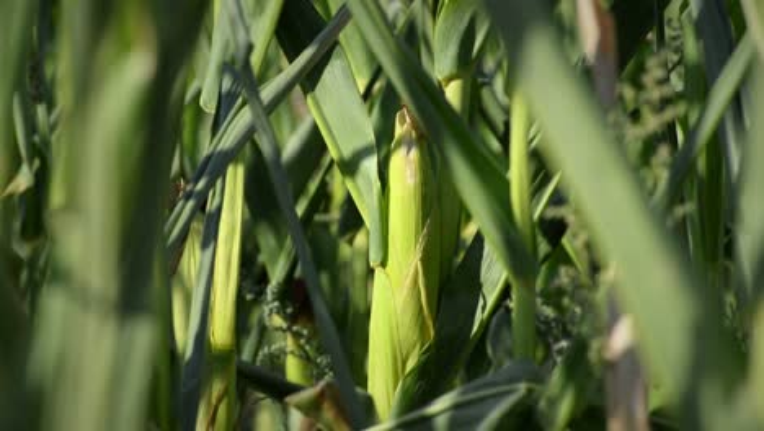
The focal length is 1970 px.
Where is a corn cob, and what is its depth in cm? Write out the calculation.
Location: (408, 262)
Opposite edges: (382, 418), (408, 115)
Apparent size = sqrt((408 - 382)^2 + (418 - 115)^2) = 304 px
True size ≈ 25.2 cm
Distance = focal length * true size / apparent size = 1970 * 25.2 / 304 = 163.3 cm
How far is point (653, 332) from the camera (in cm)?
87.6
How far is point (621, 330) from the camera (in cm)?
111.7
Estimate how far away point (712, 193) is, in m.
1.69
